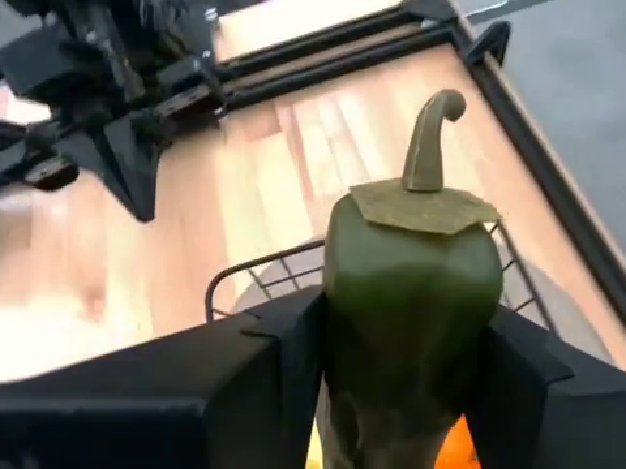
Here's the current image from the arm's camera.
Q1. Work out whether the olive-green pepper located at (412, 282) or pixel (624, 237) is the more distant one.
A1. Pixel (624, 237).

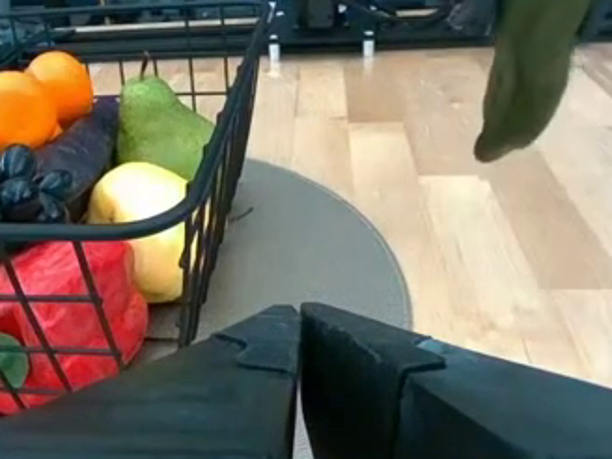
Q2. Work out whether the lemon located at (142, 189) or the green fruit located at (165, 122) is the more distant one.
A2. The green fruit.

